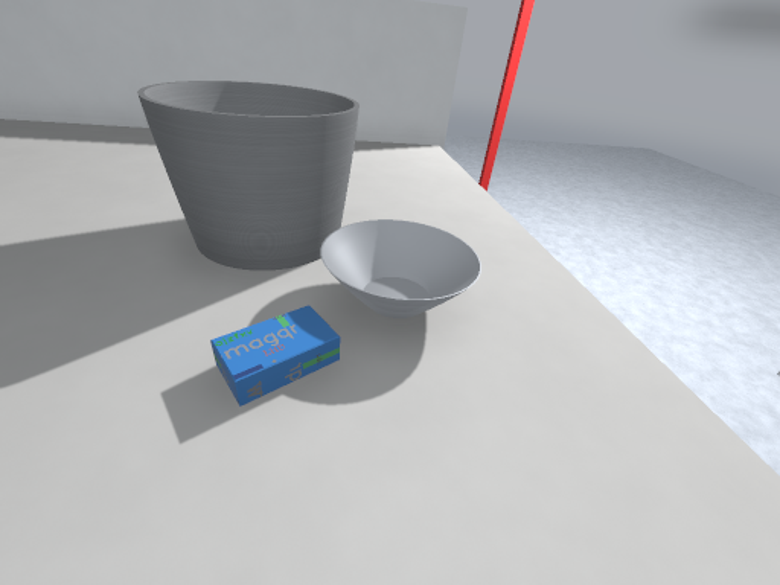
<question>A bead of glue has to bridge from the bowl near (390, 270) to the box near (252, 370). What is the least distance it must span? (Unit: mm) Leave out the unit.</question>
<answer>27</answer>
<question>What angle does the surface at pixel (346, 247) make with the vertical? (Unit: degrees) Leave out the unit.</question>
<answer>38</answer>
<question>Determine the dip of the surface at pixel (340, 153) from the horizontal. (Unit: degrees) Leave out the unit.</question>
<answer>83</answer>
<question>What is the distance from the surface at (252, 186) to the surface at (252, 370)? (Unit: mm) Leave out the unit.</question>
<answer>150</answer>
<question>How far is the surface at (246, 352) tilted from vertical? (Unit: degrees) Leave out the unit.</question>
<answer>90</answer>
